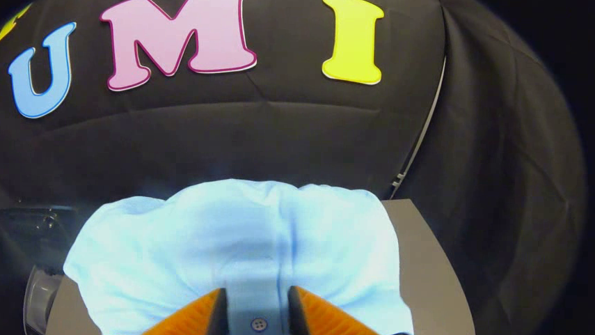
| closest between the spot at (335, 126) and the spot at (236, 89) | the spot at (236, 89) |
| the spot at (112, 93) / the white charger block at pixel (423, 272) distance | no white charger block visible |
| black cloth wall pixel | (254, 135) |
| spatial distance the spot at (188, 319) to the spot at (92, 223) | 183 millimeters |
